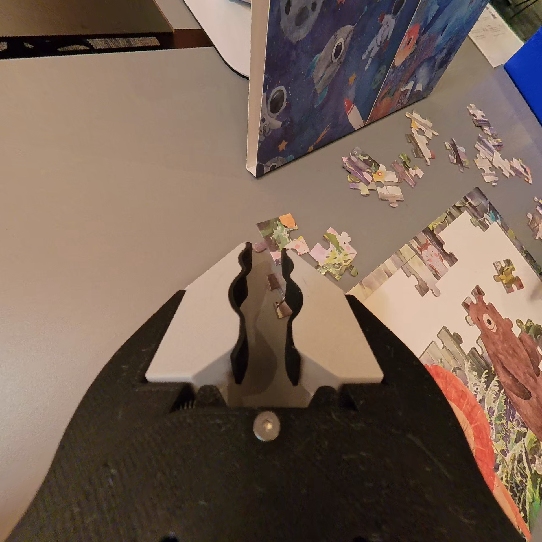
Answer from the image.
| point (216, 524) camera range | 3.8 centimeters. |
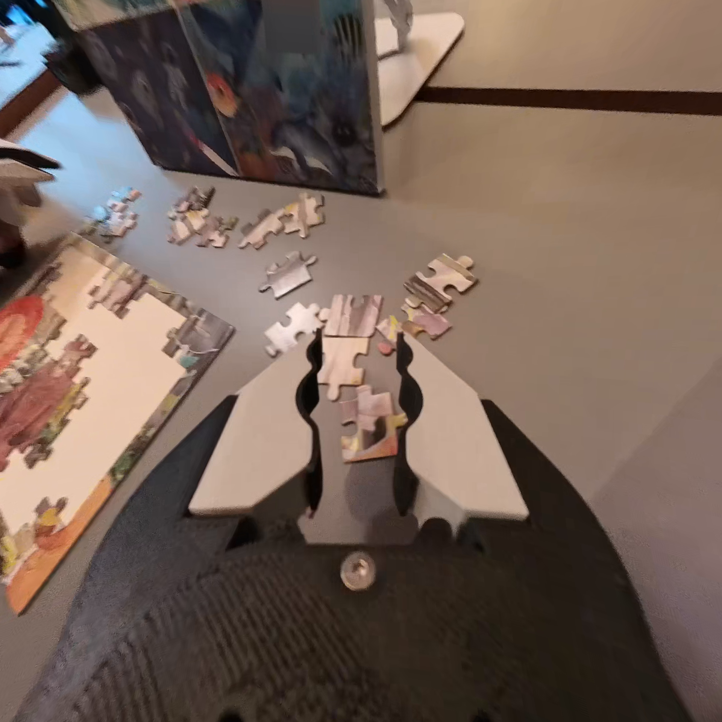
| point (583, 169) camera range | 19.2 centimeters. |
